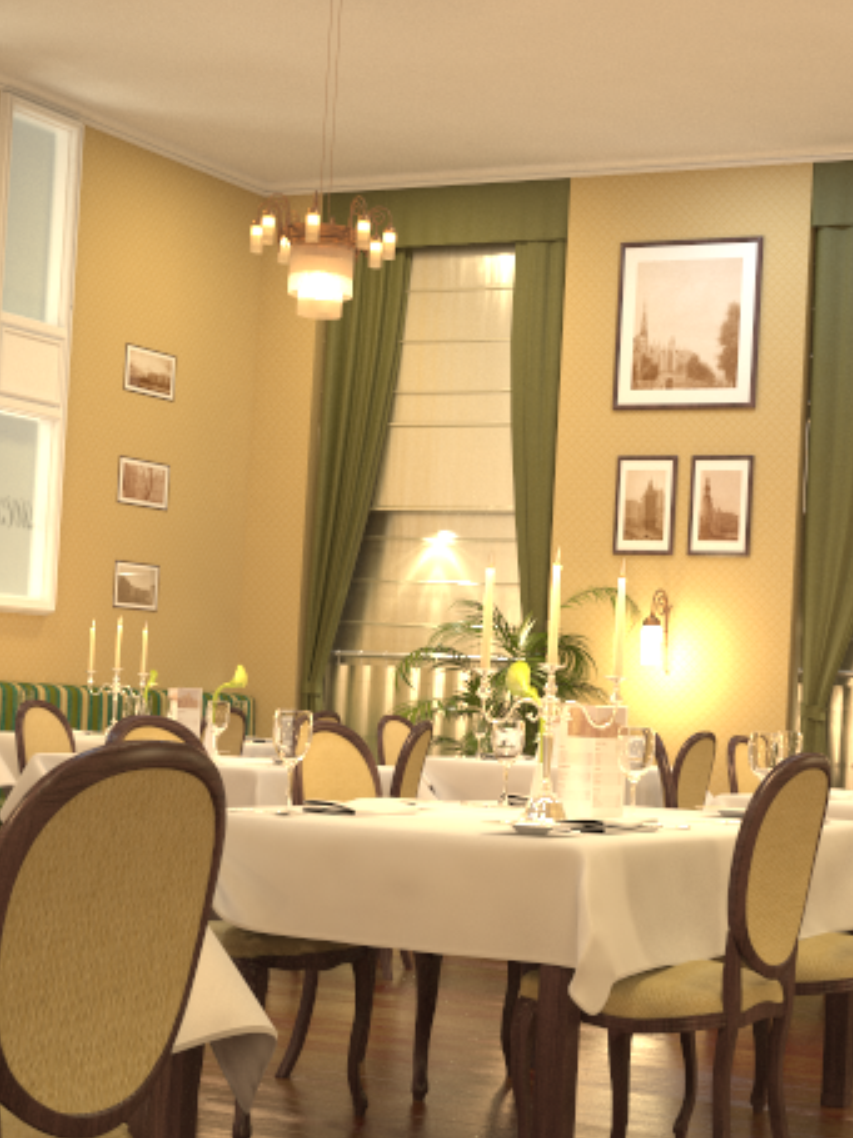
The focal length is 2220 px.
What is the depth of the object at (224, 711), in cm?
859.3
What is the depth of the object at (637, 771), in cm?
502.9
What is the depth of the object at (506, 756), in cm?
578.2
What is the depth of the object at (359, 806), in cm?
506.5
